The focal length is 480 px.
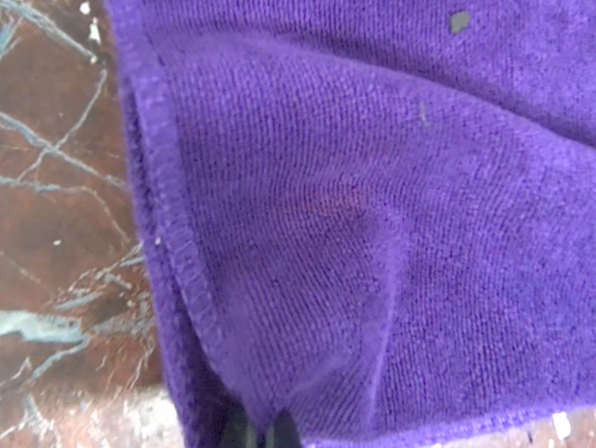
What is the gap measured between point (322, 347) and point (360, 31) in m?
0.07

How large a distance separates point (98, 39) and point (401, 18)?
0.07 m

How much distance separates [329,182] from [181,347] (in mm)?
50

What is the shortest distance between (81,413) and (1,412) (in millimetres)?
20

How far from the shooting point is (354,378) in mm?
113

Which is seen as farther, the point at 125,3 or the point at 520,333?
the point at 520,333

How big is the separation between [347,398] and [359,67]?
0.07 metres

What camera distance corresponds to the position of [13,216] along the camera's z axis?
0.375ft

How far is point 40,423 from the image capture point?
0.411ft

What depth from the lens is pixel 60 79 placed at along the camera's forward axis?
110mm

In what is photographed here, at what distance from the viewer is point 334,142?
4.47 inches

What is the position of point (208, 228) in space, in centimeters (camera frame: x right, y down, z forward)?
(-2.2, 0.1, 11.3)

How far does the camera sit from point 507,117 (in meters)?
0.12

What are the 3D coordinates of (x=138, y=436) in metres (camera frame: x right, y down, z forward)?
(-0.043, 0.052, 0.131)

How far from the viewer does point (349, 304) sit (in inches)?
4.42

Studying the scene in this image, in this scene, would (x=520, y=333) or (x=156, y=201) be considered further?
(x=520, y=333)

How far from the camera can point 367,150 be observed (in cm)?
11.6

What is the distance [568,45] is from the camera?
125mm

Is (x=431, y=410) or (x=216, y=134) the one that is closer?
(x=216, y=134)

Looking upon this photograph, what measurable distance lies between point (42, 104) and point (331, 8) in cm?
7.4

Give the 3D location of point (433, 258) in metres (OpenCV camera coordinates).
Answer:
(0.034, 0.007, 0.126)
